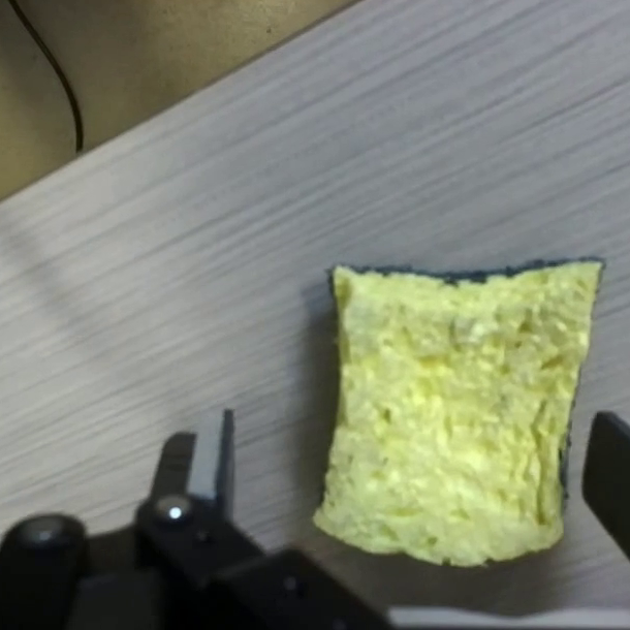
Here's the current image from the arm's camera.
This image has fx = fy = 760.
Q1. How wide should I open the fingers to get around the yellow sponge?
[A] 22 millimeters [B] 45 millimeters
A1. B

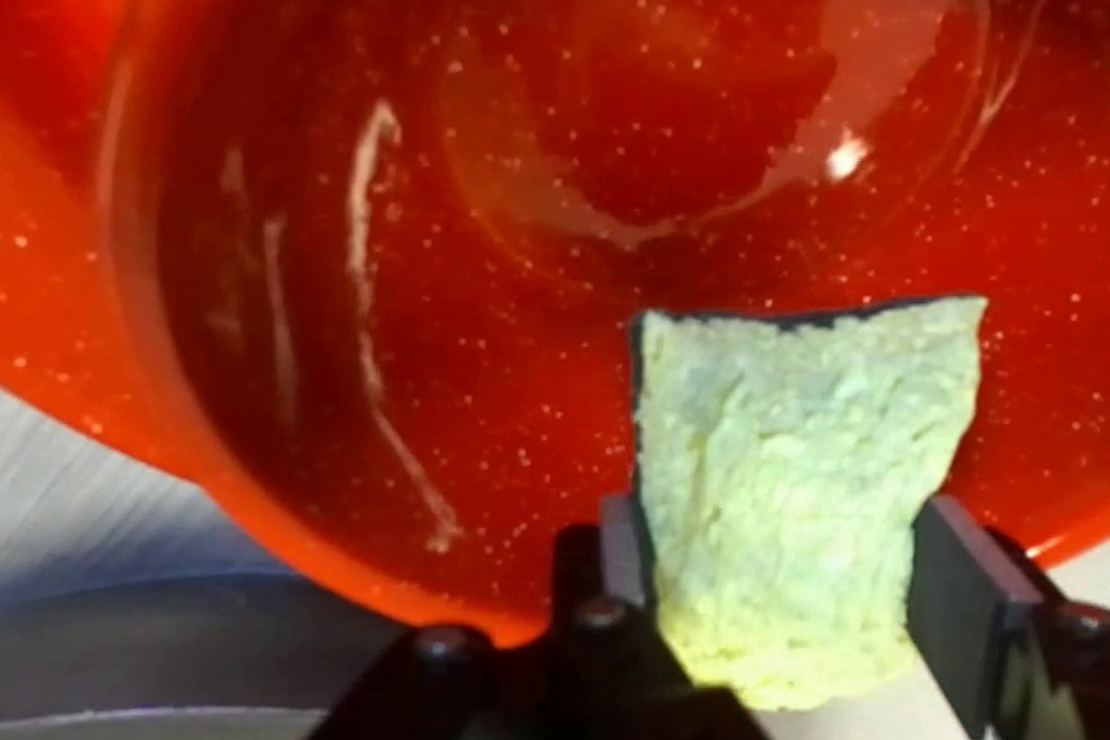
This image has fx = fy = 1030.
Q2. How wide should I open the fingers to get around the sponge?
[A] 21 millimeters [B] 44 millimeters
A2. B

